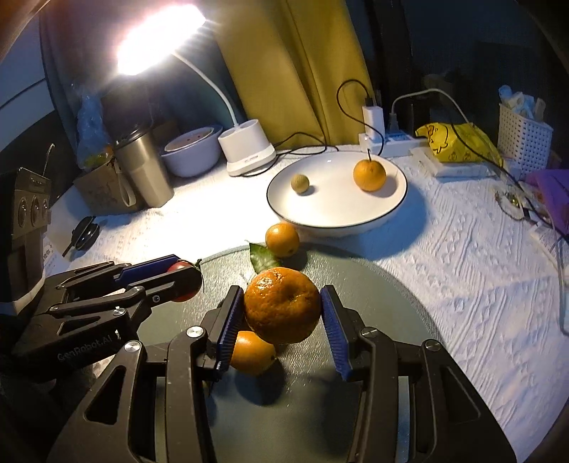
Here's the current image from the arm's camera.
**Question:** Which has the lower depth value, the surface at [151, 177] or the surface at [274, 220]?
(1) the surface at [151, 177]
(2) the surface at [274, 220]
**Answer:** 2

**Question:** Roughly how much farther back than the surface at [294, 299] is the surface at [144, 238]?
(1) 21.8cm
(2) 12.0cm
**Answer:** 1

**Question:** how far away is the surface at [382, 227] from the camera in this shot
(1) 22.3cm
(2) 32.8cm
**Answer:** 1

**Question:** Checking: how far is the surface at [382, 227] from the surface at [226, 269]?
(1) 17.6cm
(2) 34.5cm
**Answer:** 1

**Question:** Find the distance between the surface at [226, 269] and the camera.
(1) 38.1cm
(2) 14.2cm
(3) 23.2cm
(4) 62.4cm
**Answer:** 3

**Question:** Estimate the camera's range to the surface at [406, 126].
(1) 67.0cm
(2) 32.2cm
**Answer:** 2

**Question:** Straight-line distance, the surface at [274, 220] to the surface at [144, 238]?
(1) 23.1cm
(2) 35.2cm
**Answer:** 1

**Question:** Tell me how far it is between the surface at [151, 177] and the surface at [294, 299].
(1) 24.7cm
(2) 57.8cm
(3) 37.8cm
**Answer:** 3

